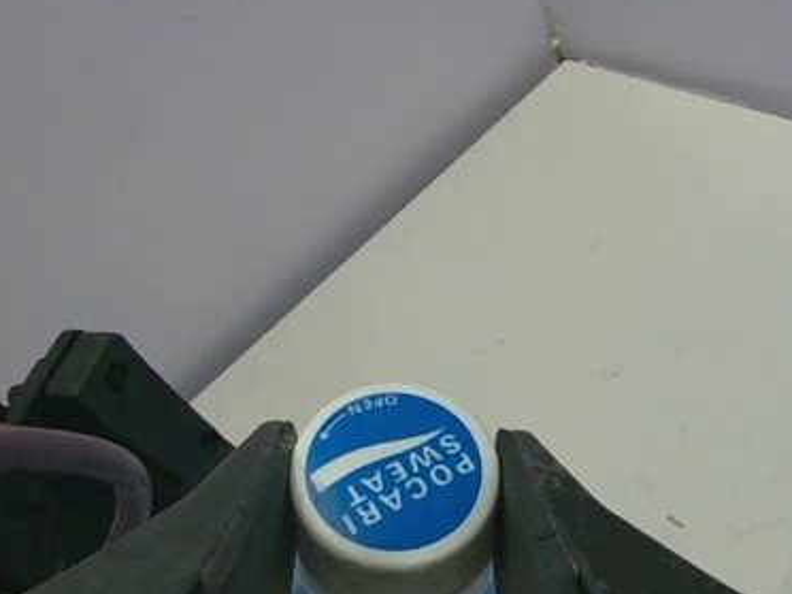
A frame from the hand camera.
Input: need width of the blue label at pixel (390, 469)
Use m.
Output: roughly 0.024m
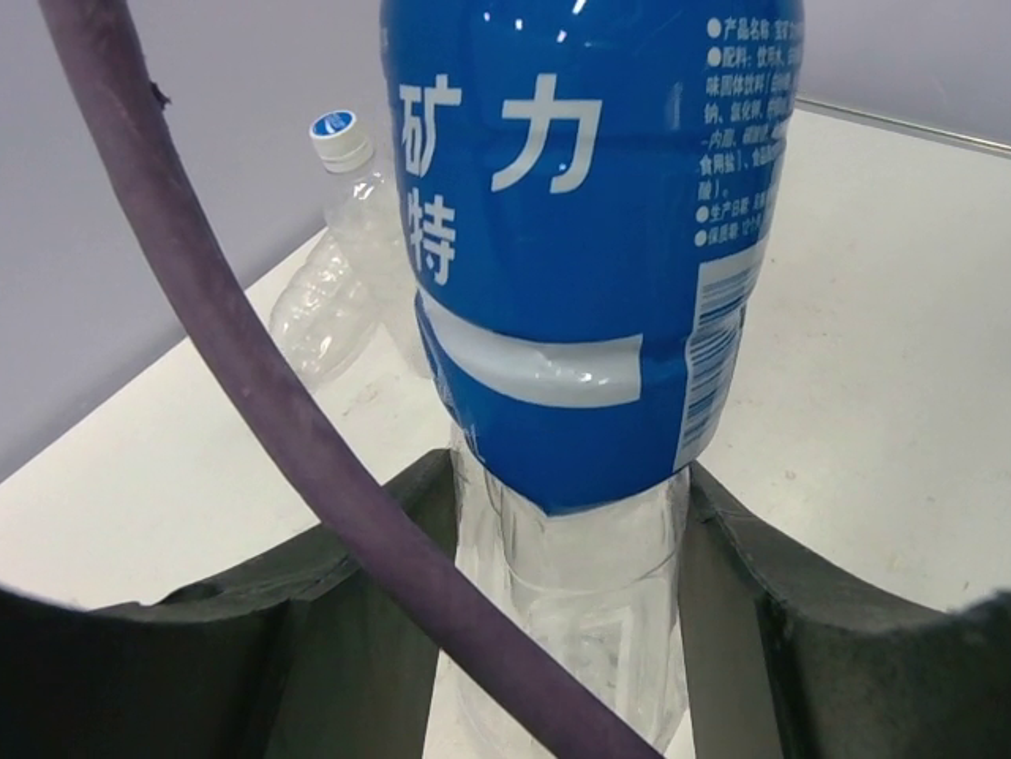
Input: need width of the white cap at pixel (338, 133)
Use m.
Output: roughly 0.032m
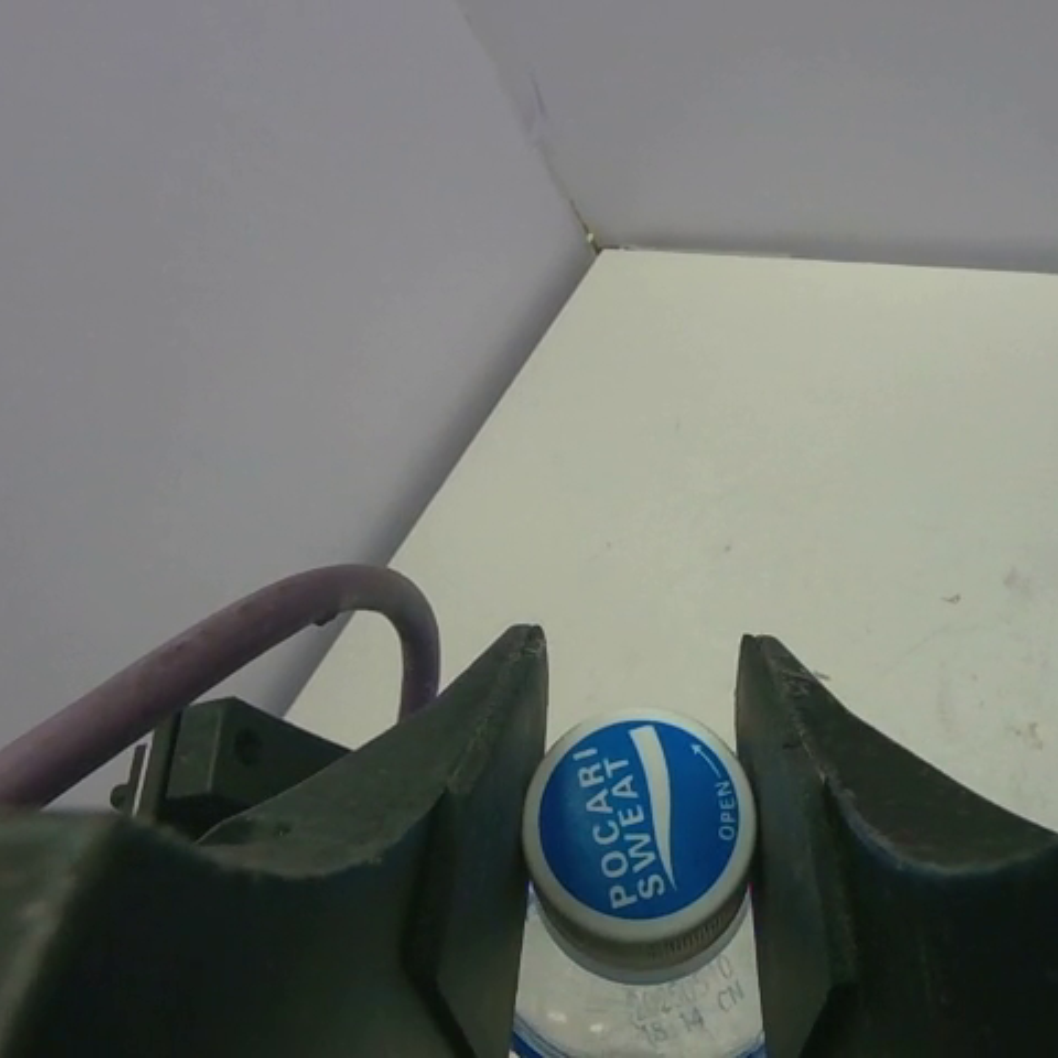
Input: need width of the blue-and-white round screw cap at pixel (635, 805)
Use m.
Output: roughly 0.027m
